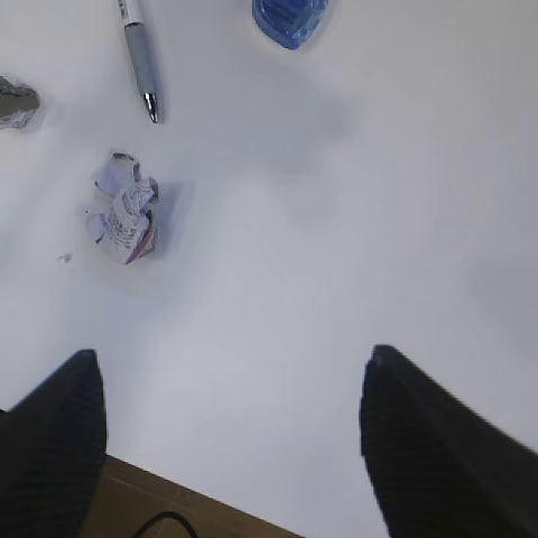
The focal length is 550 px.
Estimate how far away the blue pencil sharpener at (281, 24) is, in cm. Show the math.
Physical span ≈ 3.4 cm
Endpoints: (258, 24), (317, 24)
Span in pixels = 317 - 258 = 59 px
Depth = focal length · physical span / span in pixels = 550 · 3.4 / 59 = 31.7 cm
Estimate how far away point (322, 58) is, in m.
0.33
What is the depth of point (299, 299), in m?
0.34
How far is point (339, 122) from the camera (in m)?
0.33
